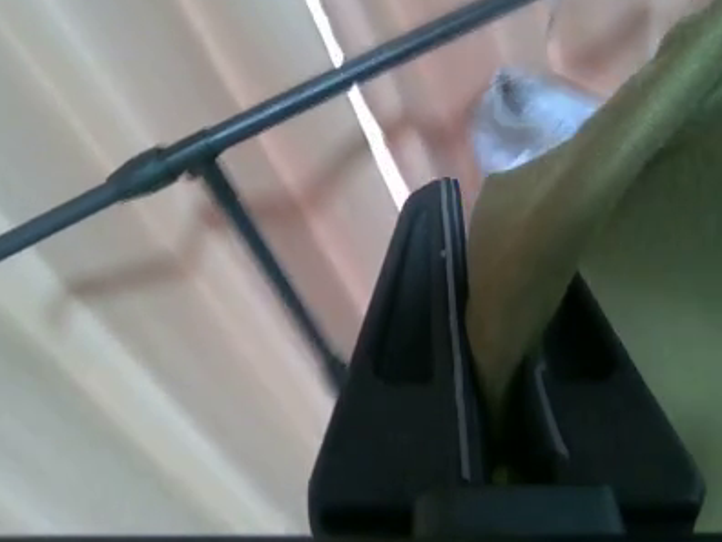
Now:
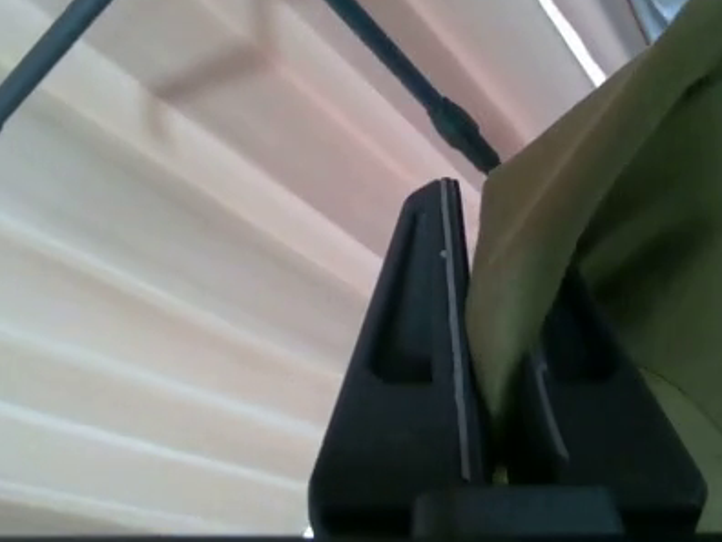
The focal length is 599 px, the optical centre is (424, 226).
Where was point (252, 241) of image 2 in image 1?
[110, 439]
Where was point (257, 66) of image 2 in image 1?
[174, 276]
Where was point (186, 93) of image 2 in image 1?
[100, 293]
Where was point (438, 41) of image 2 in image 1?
[344, 287]
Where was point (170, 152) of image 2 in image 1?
[59, 340]
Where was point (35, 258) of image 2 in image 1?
out of view
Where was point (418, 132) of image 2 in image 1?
[307, 362]
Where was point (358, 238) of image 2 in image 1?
[223, 454]
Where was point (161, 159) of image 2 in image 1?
[46, 344]
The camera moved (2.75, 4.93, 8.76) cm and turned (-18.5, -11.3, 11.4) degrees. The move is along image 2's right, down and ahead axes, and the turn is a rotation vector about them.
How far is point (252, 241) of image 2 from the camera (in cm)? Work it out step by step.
Match in image 1: (110, 439)
Lens distortion: small
Corrected for the turn = (110, 439) rotated by (18.5, 11.3, -11.4) degrees = (286, 269)
Shift in x = 286 − 252 = 34 px
Pixels from centre = 286 − 424 = -138 px
Depth = (focal length × move right − pixels from centre × move ahead) / shift = (599 × 2.75 − (-138) × 8.76) / 34 = (1647.25 − (-1208.88)) / 34 = 2856.13 / 34 = 84.0 cm
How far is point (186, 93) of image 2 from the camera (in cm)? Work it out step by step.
Match in image 1: (100, 293)
Lens distortion: small
Corrected for the turn = (100, 293) rotated by (18.5, 11.3, -11.4) degrees = (239, 148)
Shift in y = 148 − 93 = 55 px
Pixels from centre = 148 − 226 = -78 px
Depth = (focal length × move down − pixels from centre × move ahead) / shift = (599 × 4.93 − (-78) × 8.76) / 55 = (2953.07 − (-683.28)) / 55 = 3636.35 / 55 = 66.1 cm
